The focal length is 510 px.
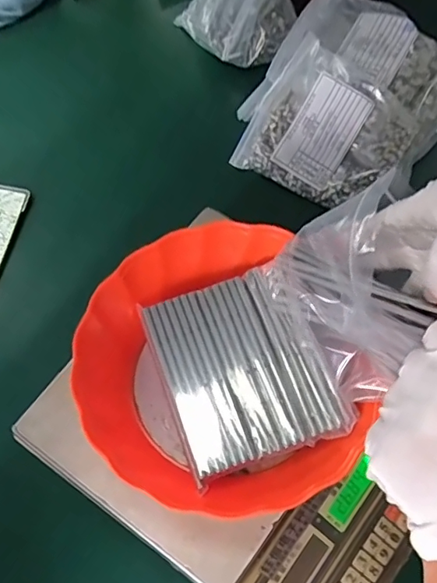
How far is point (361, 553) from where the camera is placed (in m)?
0.363

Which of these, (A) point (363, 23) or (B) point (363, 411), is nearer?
(B) point (363, 411)

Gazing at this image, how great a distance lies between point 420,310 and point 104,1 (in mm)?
682

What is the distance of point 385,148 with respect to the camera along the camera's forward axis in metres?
0.574

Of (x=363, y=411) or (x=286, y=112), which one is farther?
(x=286, y=112)

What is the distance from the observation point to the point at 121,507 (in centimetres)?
34.0

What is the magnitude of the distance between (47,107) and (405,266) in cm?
58.5

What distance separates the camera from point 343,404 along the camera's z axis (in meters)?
0.331

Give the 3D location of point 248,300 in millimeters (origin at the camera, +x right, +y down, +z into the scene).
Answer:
(22, 11, 385)

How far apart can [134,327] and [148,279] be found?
1.54 inches

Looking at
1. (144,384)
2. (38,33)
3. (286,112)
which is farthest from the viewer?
(38,33)

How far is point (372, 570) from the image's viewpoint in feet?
1.186

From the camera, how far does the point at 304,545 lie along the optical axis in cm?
34.9

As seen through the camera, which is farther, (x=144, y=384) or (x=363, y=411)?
(x=144, y=384)

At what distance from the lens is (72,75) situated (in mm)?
751

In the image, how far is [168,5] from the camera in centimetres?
79.1

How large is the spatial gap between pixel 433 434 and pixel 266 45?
581mm

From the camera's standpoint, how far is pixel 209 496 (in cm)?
31.8

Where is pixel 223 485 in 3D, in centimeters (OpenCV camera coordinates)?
(0.4, 13.6, 33.2)

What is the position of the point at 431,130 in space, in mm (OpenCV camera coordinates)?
(236, -168, 612)

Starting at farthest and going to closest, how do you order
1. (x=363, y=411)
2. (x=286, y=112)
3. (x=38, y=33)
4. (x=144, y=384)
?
1. (x=38, y=33)
2. (x=286, y=112)
3. (x=144, y=384)
4. (x=363, y=411)

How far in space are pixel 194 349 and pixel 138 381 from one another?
5.1 centimetres

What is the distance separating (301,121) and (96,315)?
1.148 feet
